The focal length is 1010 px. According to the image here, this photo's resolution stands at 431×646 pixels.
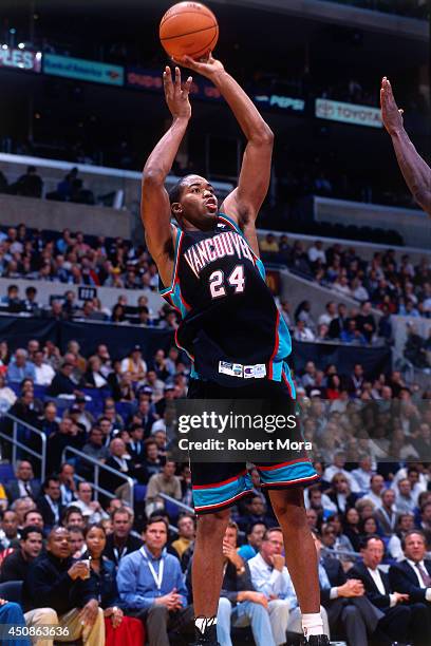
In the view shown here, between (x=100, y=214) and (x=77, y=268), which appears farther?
(x=100, y=214)

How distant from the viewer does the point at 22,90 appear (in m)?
25.3

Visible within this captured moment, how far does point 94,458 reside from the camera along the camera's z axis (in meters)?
12.5

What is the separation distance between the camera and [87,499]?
11.2m

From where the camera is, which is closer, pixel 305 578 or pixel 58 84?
pixel 305 578

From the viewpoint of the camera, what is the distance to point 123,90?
25203 millimetres

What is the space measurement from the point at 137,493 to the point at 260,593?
359 cm

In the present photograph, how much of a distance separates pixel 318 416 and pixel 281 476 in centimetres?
1027

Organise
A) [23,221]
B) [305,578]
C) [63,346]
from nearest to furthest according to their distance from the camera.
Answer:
1. [305,578]
2. [63,346]
3. [23,221]

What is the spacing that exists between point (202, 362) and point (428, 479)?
412 inches

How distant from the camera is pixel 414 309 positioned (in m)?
22.2

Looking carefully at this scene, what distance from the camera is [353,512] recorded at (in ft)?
40.1

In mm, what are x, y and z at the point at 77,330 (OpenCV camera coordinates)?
(-2163, 124, 15852)

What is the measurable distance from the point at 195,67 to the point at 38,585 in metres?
4.56

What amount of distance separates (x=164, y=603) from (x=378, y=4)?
75.2ft

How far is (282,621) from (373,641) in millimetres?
1006

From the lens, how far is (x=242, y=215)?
5477 mm

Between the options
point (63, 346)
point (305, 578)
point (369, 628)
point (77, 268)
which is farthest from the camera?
point (77, 268)

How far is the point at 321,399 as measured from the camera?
52.4ft

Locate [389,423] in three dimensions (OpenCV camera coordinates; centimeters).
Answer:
(281, 163, 1631)

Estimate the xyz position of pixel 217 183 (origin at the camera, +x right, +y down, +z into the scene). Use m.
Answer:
(0.04, -3.67, 26.48)

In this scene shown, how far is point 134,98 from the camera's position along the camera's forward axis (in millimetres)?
26031

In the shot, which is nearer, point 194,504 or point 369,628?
point 194,504
